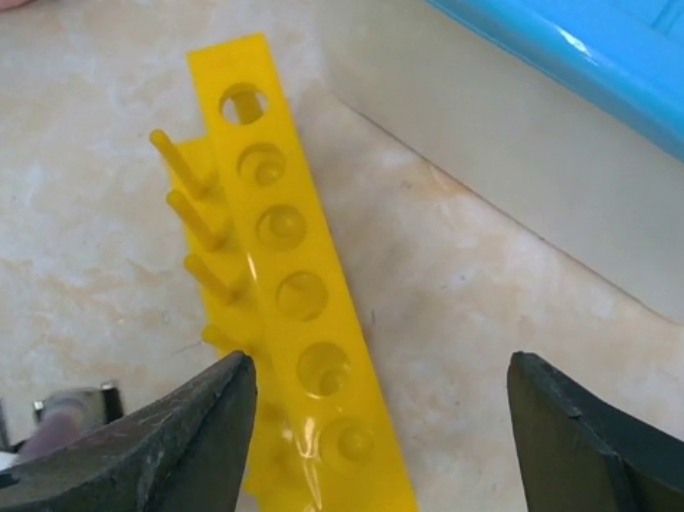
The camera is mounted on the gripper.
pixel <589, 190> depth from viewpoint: 27.1 cm
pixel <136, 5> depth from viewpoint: 42.1 cm
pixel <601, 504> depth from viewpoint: 8.1 cm
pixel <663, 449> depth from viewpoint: 8.2 cm
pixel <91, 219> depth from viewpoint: 37.9 cm
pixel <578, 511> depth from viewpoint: 9.1 cm
